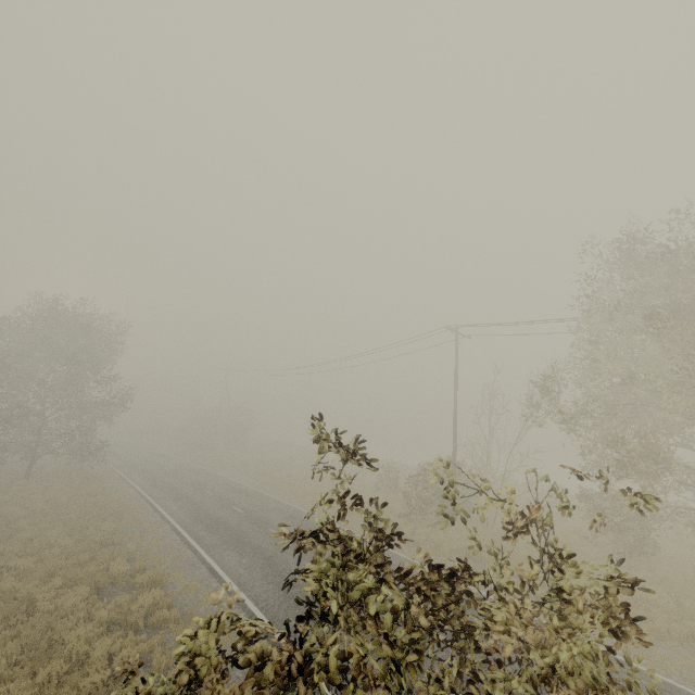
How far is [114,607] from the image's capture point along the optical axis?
35.3 ft

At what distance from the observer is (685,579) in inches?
583

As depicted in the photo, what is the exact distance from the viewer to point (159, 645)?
366 inches

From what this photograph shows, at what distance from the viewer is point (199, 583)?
12711 millimetres

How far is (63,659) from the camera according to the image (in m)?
8.16

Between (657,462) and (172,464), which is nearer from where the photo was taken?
(657,462)

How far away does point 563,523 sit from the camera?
2239 centimetres

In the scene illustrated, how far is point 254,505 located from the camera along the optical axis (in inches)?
874

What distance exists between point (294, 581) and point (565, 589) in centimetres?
294

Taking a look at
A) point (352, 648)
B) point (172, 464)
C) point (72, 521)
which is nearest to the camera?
point (352, 648)

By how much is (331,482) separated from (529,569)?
1820cm

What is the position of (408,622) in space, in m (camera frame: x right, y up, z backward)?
(0.48, -2.14, -2.70)

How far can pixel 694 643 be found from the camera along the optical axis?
10422 mm

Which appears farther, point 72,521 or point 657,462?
point 72,521

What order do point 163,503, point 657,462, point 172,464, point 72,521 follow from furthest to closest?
point 172,464 > point 163,503 > point 72,521 > point 657,462

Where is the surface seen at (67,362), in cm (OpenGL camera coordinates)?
(-1958, -103, -2433)

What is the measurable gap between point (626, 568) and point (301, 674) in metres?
20.3

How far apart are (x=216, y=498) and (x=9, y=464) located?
75.8 ft

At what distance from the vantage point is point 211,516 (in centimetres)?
1967

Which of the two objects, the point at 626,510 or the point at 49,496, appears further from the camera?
the point at 49,496
